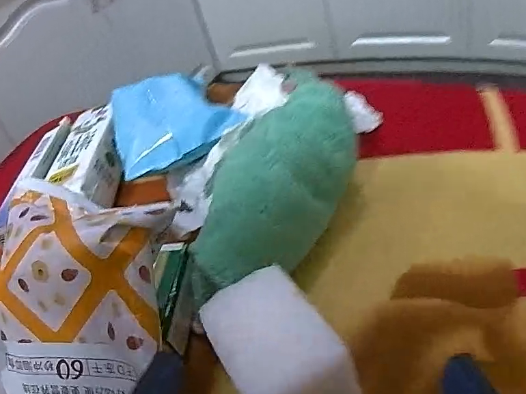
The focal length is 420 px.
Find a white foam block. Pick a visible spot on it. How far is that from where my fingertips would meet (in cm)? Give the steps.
Where the fingertips would meet: pixel (309, 366), depth: about 12.9 cm
White foam block: pixel (285, 357), depth: about 10.4 cm
Ahead = object depth - fingertip depth = 10.4 - 12.9 = -2.5 cm
Right of the fingertips: about -0.6 cm
Down from the fingertips: about -0.9 cm
Distance = sqrt(ahead^2 + right^2 + down^2) = sqrt((-2.5)^2 + (-0.6)^2 + (-0.9)^2) = 2.7 cm
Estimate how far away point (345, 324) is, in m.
0.175
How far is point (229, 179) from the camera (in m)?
0.174
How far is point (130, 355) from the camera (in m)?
0.130
